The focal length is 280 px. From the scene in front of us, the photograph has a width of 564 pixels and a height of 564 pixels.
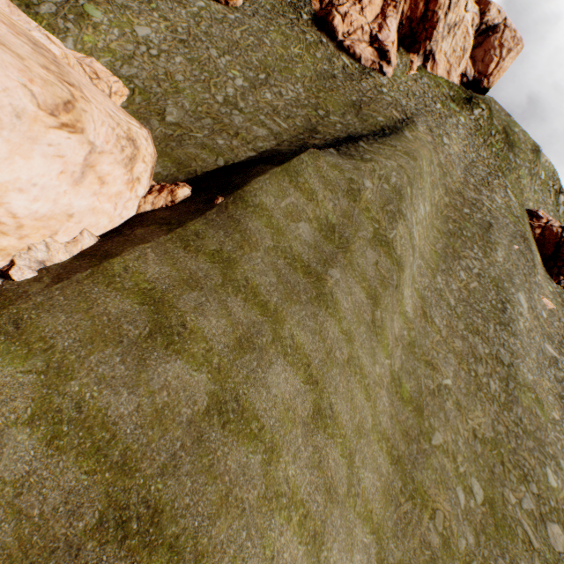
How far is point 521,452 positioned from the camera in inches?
717

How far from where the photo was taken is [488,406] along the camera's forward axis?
62.7 ft

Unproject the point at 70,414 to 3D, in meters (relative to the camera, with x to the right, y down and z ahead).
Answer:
(-5.63, 3.54, 7.52)

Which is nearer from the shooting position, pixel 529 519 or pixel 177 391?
pixel 177 391

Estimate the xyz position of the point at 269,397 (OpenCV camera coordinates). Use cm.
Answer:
(-45, 406, 989)

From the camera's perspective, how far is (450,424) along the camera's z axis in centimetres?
1691

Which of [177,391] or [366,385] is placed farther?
[366,385]

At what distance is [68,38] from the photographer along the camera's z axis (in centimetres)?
2141

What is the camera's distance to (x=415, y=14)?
39719 millimetres

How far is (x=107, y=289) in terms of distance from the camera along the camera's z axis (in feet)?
31.0

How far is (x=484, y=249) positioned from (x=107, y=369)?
32573 mm

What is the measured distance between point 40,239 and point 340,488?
14.2 m

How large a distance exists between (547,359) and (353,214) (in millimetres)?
24033

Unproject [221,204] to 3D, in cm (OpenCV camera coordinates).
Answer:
(-287, -366, 1340)

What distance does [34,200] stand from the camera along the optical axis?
930 centimetres

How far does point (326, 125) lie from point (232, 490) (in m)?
29.4

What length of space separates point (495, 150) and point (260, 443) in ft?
174

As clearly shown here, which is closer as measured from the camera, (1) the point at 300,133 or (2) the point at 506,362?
(2) the point at 506,362

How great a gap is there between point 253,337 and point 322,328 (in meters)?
3.46

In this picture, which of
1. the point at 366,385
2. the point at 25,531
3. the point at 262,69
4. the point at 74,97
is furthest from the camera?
the point at 262,69

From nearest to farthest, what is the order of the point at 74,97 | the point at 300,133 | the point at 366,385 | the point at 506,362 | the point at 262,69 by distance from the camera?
the point at 74,97 → the point at 366,385 → the point at 506,362 → the point at 300,133 → the point at 262,69

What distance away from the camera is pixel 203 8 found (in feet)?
95.9

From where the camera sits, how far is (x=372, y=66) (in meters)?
38.1
